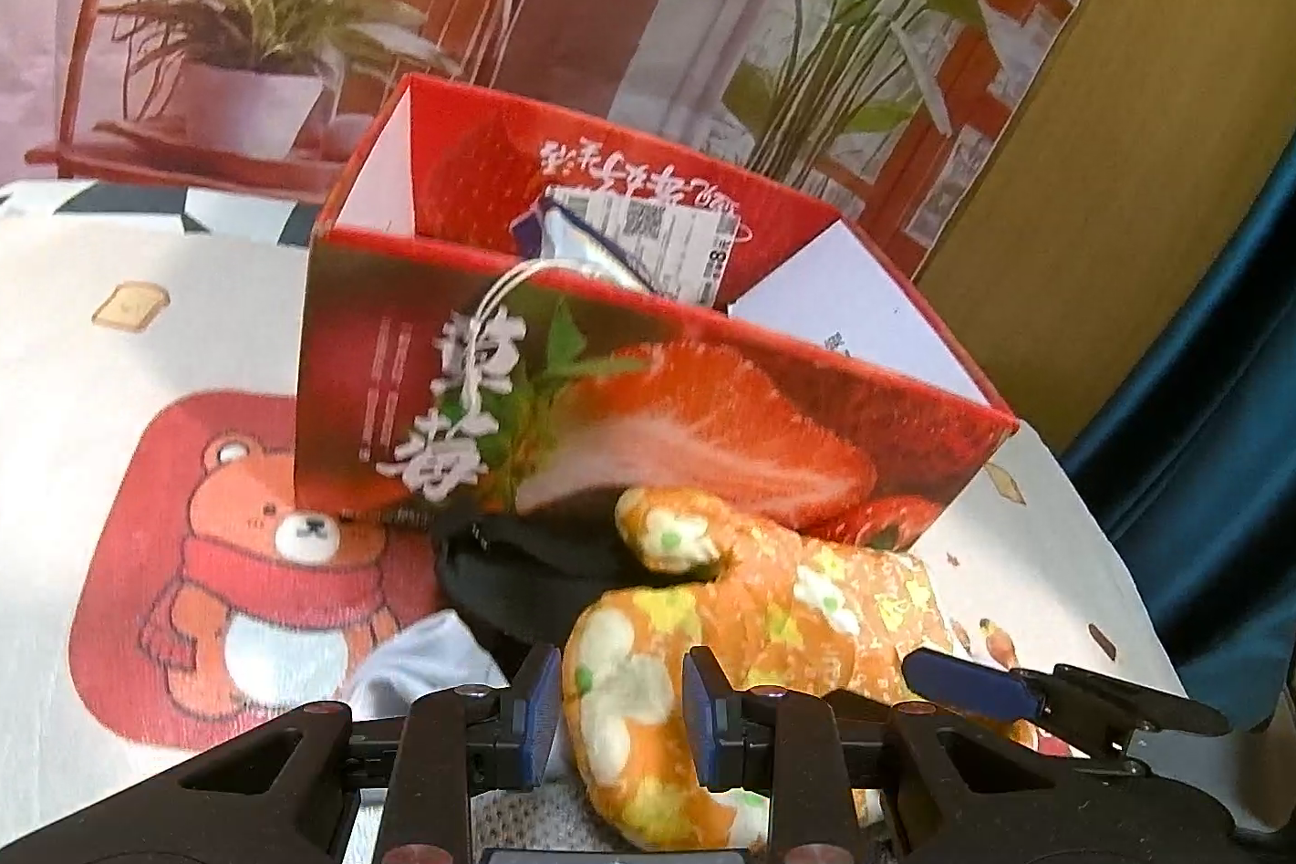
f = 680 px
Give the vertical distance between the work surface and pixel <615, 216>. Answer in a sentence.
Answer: It's 7.0 centimeters up.
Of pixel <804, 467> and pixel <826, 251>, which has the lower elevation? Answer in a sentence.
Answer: Pixel <804, 467> is lower.
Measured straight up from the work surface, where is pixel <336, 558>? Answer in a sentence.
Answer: It's 0.0 centimeters up.
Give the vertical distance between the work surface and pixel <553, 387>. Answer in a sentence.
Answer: It's 8.8 centimeters up.
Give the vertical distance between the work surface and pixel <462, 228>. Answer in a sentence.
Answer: It's 3.7 centimeters up.
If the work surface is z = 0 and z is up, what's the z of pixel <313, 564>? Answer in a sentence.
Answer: It's 0.0 centimeters up.
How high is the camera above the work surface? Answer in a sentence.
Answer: It's 22.7 centimeters up.
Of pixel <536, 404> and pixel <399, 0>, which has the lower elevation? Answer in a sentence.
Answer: It's pixel <536, 404>.
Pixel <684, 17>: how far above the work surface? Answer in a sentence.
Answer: Its height is 20.1 centimeters.
